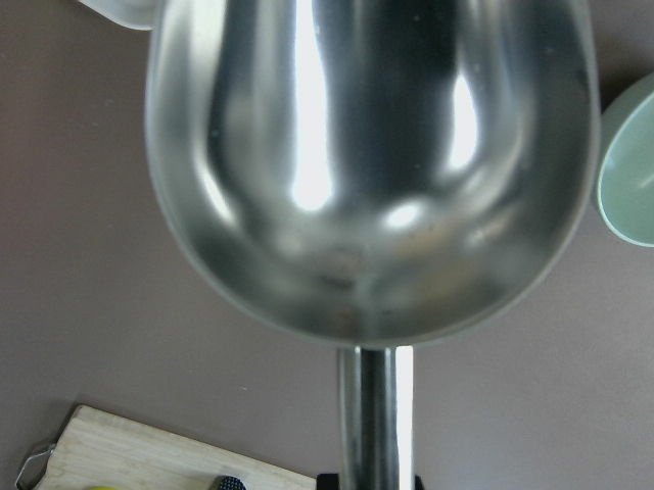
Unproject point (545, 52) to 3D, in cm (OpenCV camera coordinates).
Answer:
(6.1, -5.4, 13.2)

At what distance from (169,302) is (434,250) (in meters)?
0.329

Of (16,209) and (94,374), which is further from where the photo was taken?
(94,374)

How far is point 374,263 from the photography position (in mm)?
123

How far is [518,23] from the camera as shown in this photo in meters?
0.128

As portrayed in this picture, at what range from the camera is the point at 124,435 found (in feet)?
1.522

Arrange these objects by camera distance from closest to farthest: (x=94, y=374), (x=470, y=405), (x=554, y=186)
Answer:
(x=554, y=186), (x=94, y=374), (x=470, y=405)

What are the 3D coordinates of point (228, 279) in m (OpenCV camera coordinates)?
(-0.026, 0.009, 0.121)

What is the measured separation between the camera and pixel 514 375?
48.6 cm

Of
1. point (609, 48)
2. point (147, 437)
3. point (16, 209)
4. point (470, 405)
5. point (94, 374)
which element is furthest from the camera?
point (470, 405)

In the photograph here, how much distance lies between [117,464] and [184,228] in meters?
0.469

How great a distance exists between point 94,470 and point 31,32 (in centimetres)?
41.9

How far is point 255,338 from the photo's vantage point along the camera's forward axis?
0.434 m

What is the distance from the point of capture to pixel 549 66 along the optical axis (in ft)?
0.438

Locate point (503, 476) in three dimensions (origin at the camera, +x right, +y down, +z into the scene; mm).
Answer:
(213, 285, 576)

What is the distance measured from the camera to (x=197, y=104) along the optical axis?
0.414ft

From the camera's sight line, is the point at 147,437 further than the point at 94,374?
Yes

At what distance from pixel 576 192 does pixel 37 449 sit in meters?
0.553

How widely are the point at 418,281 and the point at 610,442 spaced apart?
57.9cm

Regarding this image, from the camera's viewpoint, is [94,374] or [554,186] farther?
[94,374]

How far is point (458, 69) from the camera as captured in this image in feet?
0.428

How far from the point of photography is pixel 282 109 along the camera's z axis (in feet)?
0.408
